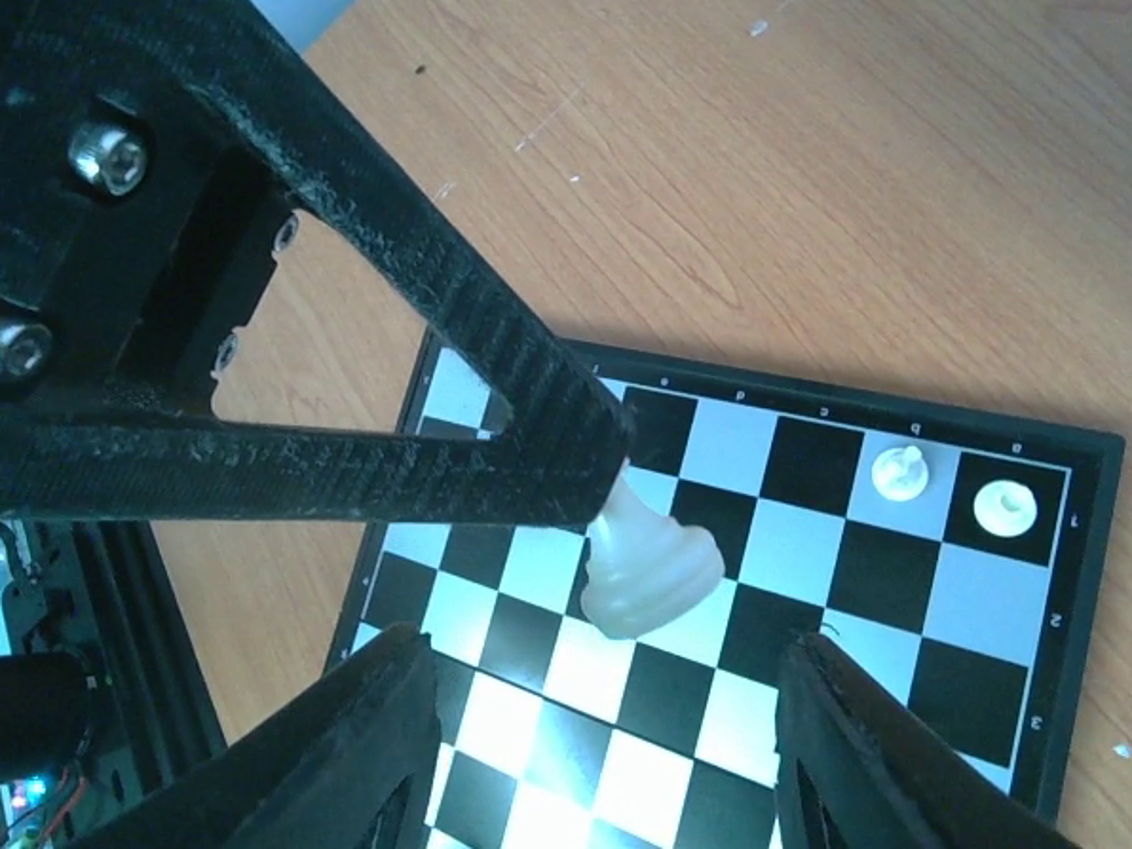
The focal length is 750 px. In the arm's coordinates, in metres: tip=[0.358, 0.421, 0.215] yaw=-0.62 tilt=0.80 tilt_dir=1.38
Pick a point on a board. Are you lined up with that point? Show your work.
Board: at (593, 749)
Going straight down, the gripper lands at: (627, 668)
Offset right in the picture ≈ -0.085 m
Offset up in the picture ≈ -0.043 m
Picture right, in the arm's axes = (cos(yaw), sin(yaw)) = (cos(-0.62), sin(-0.62)) = (0.814, -0.581)
Picture up, in the arm's axes = (-sin(yaw), cos(yaw)) = (0.581, 0.814)
Move = offset right × picture right + offset up × picture up = -0.085 × (0.814, -0.581) + (-0.043) × (0.581, 0.814) = (-0.094, 0.014) m
New position = tip + move = (0.358, 0.421) + (-0.094, 0.014) = (0.264, 0.435) m
Length of the move = √((-0.094)² + 0.014²) = 0.095 m
Lined up (within 0.02 m)? 0.095 ≥ 0.02, so no
